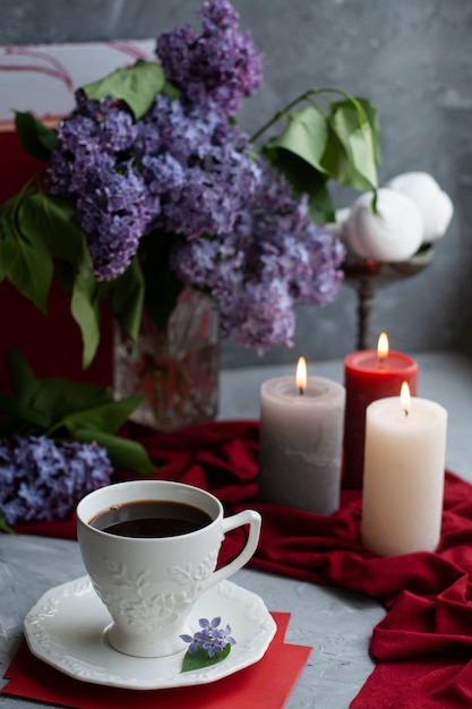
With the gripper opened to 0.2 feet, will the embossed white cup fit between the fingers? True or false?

false

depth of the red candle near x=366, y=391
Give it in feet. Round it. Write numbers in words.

four feet

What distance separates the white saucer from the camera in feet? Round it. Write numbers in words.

three feet

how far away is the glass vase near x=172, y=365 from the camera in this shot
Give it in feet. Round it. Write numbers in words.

five feet

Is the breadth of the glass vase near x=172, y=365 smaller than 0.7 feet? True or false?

true

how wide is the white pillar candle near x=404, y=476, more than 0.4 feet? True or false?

false

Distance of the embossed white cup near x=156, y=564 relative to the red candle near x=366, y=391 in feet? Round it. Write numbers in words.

one foot

